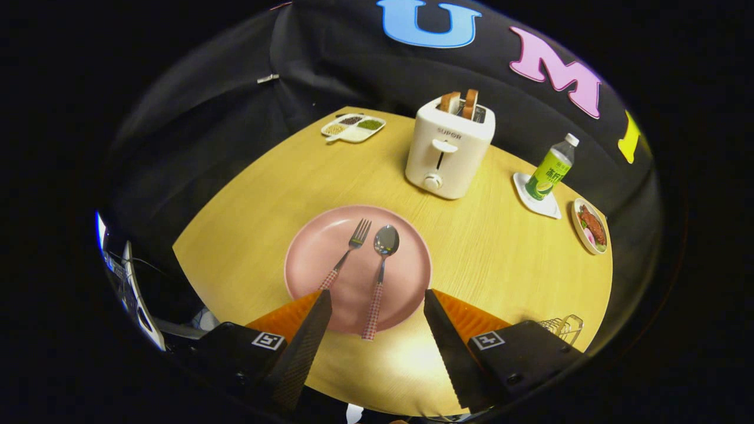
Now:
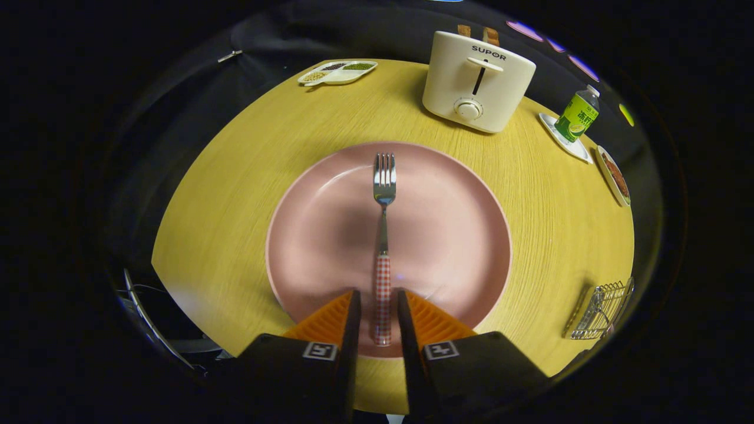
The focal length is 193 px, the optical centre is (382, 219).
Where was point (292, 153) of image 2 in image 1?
[307, 200]
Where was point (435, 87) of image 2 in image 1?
[412, 161]
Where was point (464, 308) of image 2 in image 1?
[393, 315]
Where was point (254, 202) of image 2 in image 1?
[277, 228]
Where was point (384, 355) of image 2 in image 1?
[334, 332]
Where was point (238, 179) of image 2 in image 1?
[267, 209]
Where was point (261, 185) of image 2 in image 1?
[283, 217]
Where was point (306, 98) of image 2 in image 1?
[325, 151]
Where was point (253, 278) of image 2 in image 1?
[265, 276]
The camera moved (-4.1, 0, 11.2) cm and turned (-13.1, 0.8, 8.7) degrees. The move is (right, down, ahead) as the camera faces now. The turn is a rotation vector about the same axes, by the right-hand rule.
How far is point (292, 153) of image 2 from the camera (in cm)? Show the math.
In image 1: (307, 200)
Lens distortion: too large to triangulate
Depth by eye ≈ 21.4 cm
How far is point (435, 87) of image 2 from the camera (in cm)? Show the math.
In image 1: (412, 161)
Lens distortion: too large to triangulate
Depth by eye ≈ 18.8 cm
